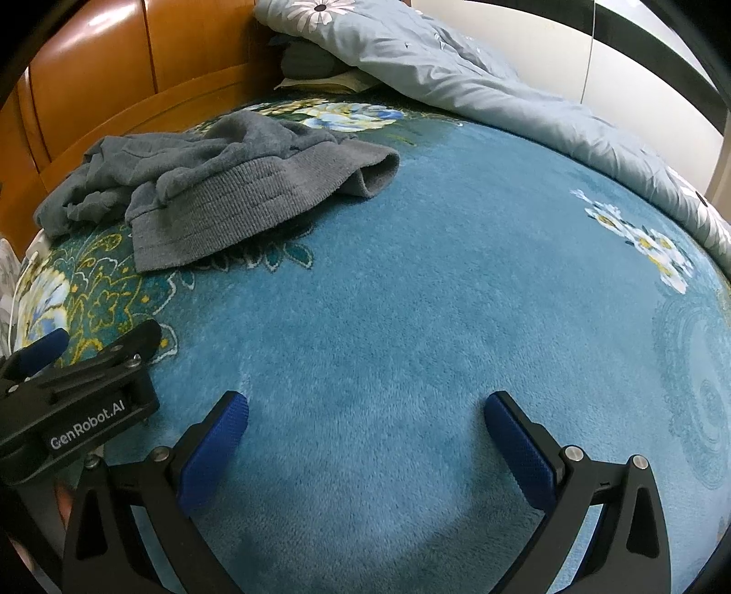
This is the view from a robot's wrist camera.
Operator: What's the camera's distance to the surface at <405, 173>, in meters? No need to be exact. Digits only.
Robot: 0.21
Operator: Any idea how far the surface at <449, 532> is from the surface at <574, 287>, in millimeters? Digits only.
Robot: 151
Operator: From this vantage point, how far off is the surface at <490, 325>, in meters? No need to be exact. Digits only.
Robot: 0.12
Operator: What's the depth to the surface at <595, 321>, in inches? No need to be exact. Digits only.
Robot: 5
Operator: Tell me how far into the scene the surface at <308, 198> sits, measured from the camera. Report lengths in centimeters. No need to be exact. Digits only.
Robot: 14
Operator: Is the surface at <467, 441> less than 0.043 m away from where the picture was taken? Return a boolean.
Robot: false
